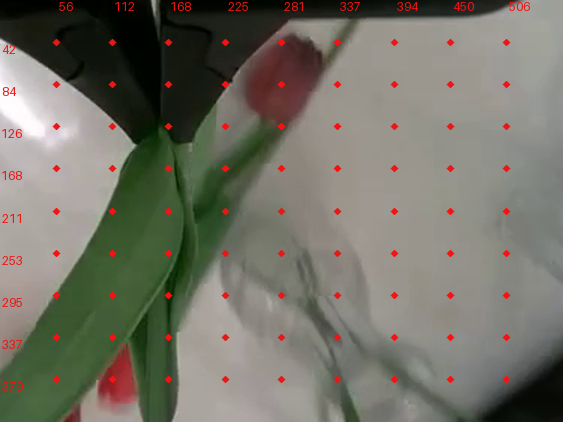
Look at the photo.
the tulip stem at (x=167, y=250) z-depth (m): 0.104
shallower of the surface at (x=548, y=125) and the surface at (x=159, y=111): surface at (x=159, y=111)
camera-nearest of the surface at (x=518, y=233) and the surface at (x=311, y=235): surface at (x=311, y=235)
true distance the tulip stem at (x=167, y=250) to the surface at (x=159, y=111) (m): 0.033
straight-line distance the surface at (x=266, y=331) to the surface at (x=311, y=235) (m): 0.079
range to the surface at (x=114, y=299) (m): 0.098
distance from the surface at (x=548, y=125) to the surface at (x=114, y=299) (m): 0.365
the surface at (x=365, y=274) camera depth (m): 0.367
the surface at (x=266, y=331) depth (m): 0.353
